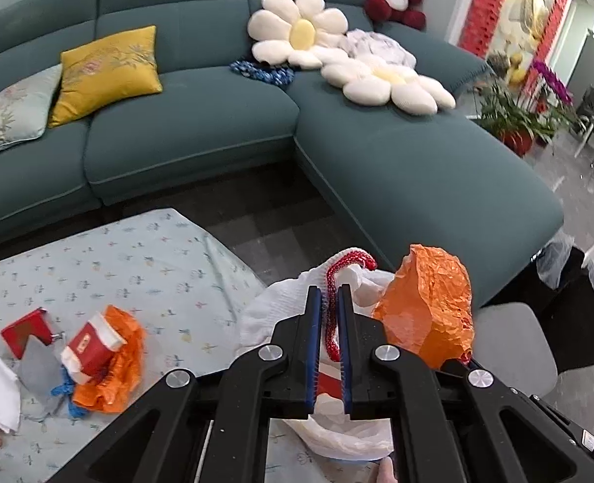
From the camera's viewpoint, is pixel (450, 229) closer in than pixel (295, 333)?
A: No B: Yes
A
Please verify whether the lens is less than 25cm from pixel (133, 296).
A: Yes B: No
B
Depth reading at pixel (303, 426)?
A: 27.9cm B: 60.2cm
A
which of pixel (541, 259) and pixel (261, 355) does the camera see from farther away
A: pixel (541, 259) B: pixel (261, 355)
A
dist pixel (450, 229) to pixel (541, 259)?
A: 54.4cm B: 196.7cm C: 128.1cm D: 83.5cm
A
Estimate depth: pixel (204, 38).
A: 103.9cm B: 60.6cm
A
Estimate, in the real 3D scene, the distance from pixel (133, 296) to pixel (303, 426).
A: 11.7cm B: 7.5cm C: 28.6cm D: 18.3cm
C
